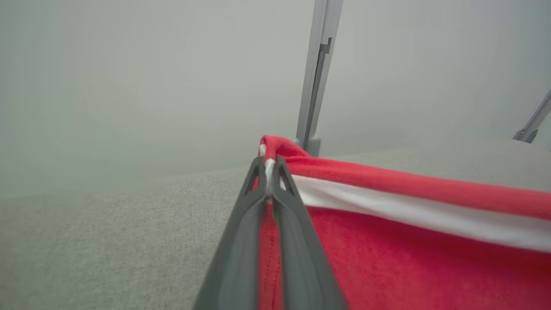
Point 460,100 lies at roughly 26.6 inches from the camera.
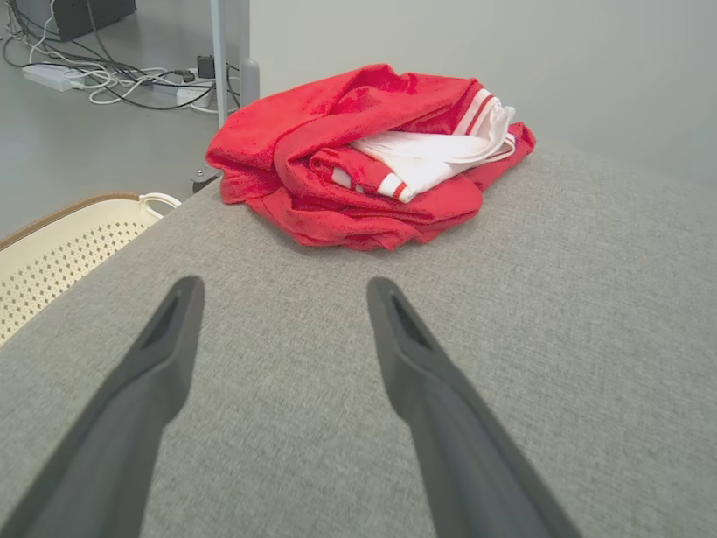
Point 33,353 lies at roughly 7.7 inches from the camera.
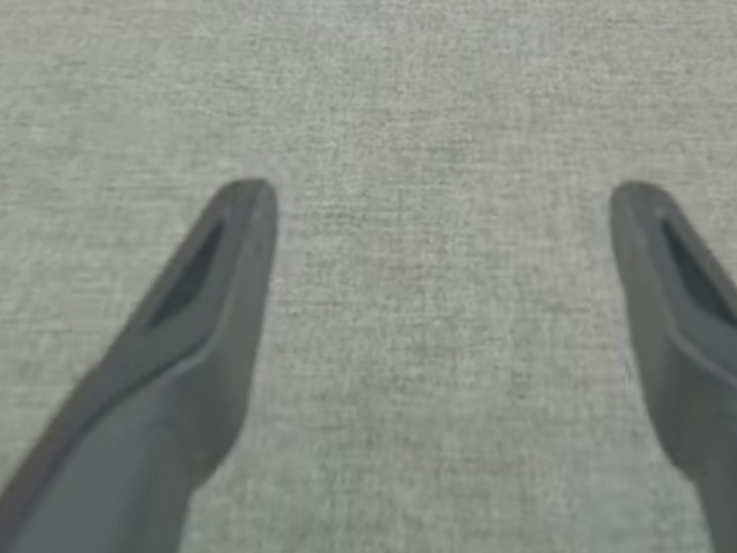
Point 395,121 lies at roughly 7.2 inches from the camera.
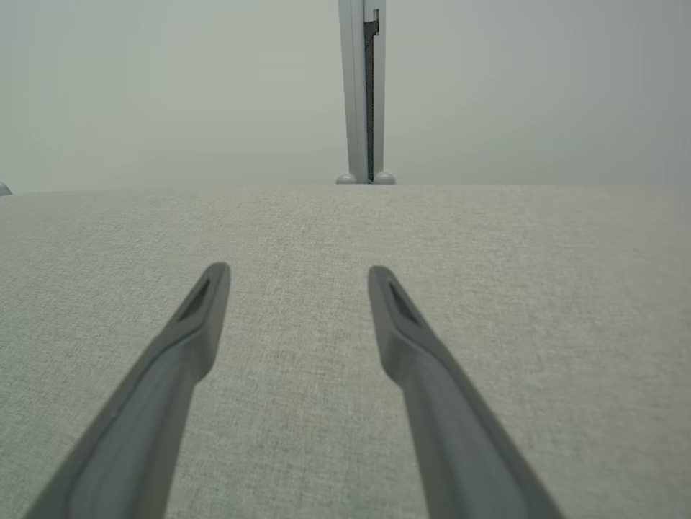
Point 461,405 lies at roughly 2.7 inches from the camera.
